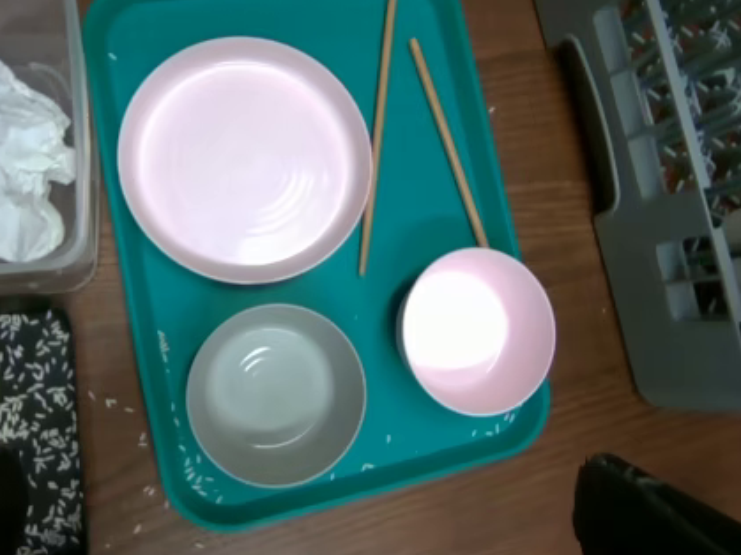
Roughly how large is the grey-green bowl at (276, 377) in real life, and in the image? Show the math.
Actual size ≈ 12.4 cm
Opposite edges: (275, 304), (275, 486)
Size in the image = 486 − 304 = 182 px
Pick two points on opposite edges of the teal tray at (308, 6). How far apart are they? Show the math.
Actual size ≈ 30.0 cm
Opposite edges: (123, 267), (500, 187)
Size in the image = √((500 − 123)² + (267 − 187)²) = 385 px
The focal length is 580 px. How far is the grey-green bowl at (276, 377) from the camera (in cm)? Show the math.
Distance = focal length × actual size / size in the image = 580 × 12.4 / 182 = 39.5 cm
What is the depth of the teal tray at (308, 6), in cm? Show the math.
Distance = focal length × actual size / size in the image = 580 × 30.0 / 385 = 45.2 cm
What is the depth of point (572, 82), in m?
0.502
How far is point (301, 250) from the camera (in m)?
0.436
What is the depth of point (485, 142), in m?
0.466
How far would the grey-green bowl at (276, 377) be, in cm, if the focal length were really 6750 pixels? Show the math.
Distance = focal length × actual size / size in the image = 6750 × 12.4 / 182 = 459.9 cm
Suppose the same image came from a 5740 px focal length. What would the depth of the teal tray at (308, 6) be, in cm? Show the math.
Distance = focal length × actual size / size in the image = 5740 × 30.0 / 385 = 447.3 cm
